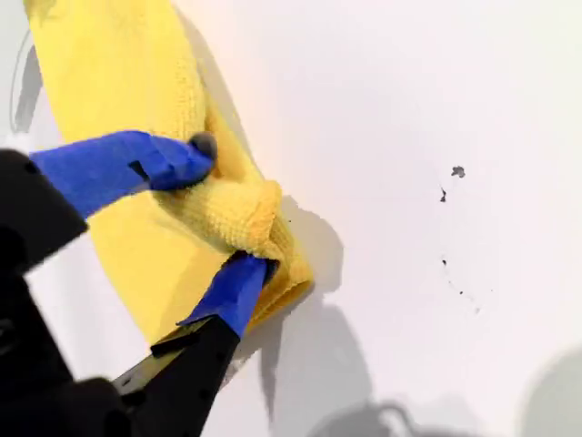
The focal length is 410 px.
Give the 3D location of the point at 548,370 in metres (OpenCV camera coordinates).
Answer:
(0.070, 0.042, 0.113)

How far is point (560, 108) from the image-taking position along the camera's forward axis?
116 millimetres

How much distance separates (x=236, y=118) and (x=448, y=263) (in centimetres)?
11.7

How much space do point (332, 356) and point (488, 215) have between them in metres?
0.074

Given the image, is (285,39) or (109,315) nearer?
(285,39)

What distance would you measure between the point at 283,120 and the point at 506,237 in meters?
0.100

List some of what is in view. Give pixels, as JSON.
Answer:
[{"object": "towel", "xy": [118, 74]}]

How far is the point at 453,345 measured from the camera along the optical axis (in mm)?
129

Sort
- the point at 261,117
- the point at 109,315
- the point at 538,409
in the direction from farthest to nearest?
the point at 109,315
the point at 261,117
the point at 538,409

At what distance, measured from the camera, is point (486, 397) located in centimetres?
12.2

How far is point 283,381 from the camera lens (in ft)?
0.544

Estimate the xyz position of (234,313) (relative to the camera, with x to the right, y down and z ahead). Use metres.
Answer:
(-0.015, 0.024, 0.104)

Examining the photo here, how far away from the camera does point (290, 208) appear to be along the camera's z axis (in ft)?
0.563

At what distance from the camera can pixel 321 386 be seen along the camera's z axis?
15.5 centimetres

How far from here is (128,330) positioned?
0.232 meters

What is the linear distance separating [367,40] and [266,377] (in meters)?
0.139

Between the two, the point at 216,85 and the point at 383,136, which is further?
the point at 216,85

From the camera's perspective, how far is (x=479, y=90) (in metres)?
0.130
